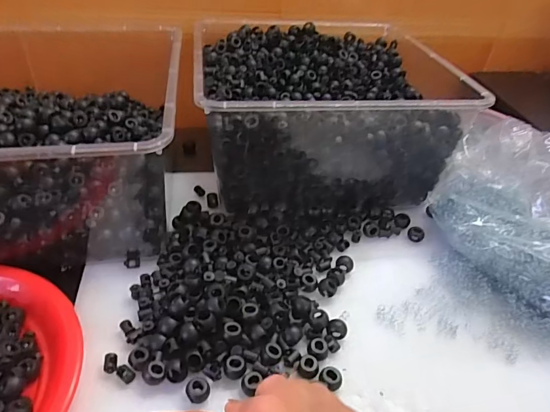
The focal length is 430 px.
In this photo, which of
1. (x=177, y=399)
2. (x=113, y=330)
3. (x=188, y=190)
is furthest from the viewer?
(x=188, y=190)

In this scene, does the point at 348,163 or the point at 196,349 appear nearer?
the point at 196,349

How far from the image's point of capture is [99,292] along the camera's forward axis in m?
0.380

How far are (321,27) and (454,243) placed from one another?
359 millimetres

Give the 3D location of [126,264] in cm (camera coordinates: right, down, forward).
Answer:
(-14.4, 5.7, 41.1)

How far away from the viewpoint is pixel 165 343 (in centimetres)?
33.6

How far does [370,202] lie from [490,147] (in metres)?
0.135

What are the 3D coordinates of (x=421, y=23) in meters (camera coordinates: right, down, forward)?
(0.320, -0.398, 0.928)

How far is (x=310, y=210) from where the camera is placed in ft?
1.534

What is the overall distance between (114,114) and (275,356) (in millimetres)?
312

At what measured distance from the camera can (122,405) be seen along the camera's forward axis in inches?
12.39

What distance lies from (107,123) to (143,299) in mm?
199

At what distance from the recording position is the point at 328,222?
471 mm

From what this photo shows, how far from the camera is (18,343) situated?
33.2 centimetres

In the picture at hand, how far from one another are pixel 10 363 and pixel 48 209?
0.437 feet

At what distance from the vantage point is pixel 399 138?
437 mm

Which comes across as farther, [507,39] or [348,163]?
[507,39]

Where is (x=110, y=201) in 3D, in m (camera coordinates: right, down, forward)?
(-0.158, -0.004, 0.410)

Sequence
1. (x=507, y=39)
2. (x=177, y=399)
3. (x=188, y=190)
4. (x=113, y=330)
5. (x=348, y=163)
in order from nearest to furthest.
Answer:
(x=177, y=399), (x=113, y=330), (x=348, y=163), (x=188, y=190), (x=507, y=39)

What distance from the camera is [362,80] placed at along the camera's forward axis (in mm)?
567

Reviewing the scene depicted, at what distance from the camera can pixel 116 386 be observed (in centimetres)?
32.2

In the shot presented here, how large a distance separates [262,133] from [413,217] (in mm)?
209

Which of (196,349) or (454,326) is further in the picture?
(454,326)
